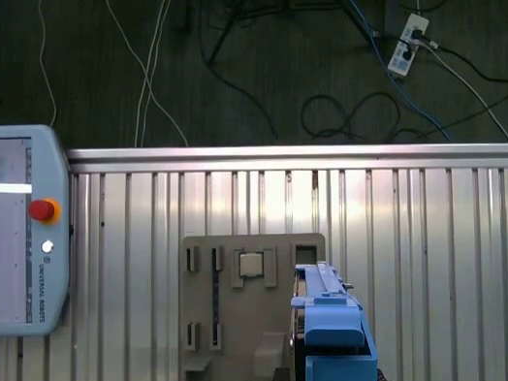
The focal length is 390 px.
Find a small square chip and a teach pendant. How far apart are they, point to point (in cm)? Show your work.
Small square chip: at (251, 267), depth ≈ 55.0 cm
Teach pendant: at (26, 234), depth ≈ 53.7 cm
Offset across the image ≈ 32.0 cm
Depth offset = 55.0 - 53.7 = 1.3 cm
Distance = sqrt(offset across the image^2 + depth offset^2) = sqrt(32.0^2 + 1.3^2) = 32.0 cm
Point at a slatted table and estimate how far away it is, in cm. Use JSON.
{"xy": [458, 292], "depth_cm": 56.6}
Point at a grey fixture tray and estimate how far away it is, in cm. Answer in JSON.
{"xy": [246, 310], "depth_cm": 55.5}
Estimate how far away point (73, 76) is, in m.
1.46
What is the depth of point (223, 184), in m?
0.57
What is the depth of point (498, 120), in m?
1.44
